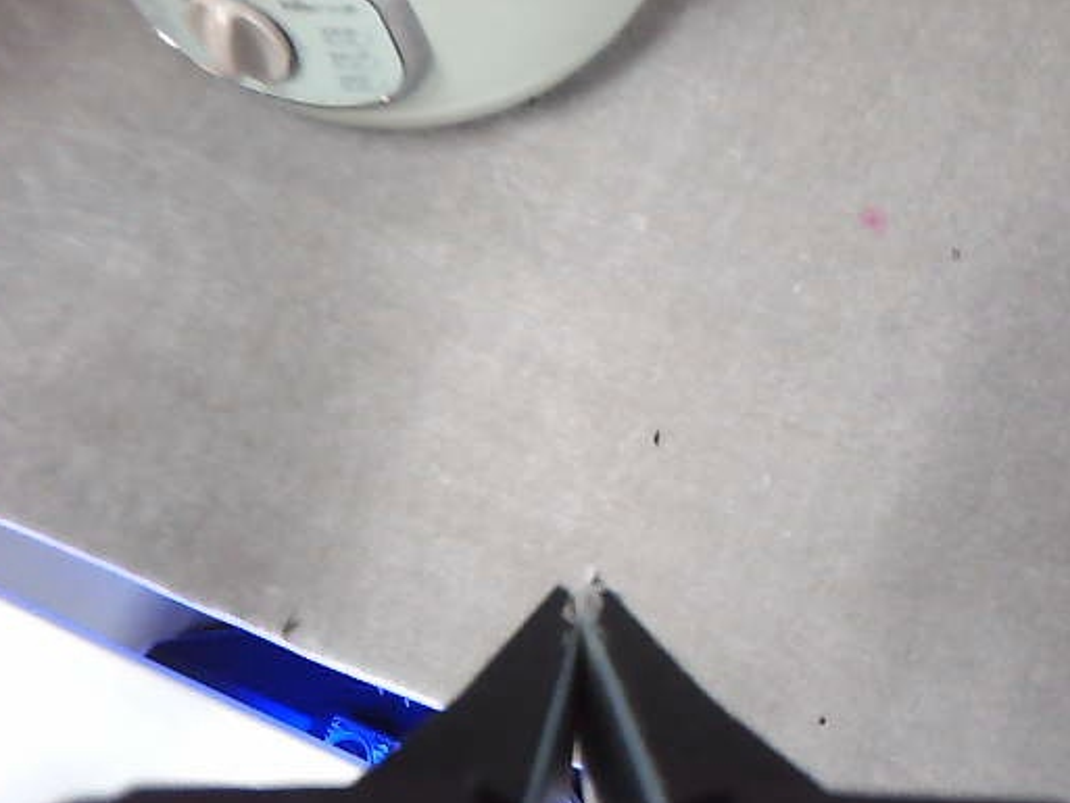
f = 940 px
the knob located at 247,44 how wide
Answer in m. Approximately 0.038 m.
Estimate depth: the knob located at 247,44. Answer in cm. Approximately 33.1 cm.
